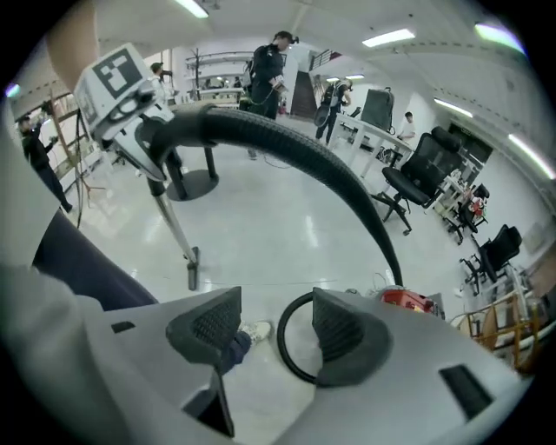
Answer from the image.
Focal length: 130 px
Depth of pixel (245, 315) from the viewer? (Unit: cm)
around 57.3cm
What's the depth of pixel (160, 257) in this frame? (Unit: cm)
around 67.6cm
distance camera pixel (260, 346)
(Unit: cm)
around 48.8cm
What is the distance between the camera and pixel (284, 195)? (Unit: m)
around 1.201m
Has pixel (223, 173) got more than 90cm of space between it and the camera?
yep
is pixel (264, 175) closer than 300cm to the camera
yep
